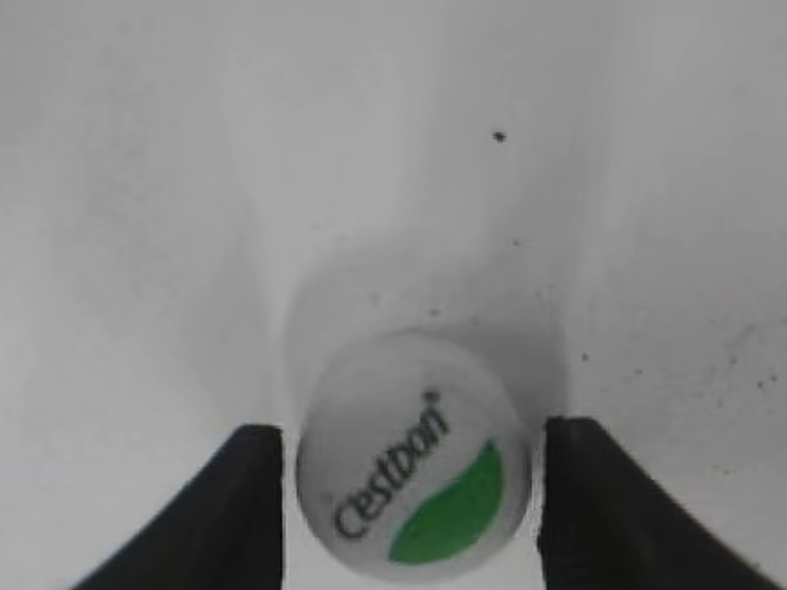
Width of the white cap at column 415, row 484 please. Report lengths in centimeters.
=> roughly 3.0 centimeters
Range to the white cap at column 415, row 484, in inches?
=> roughly 4.3 inches
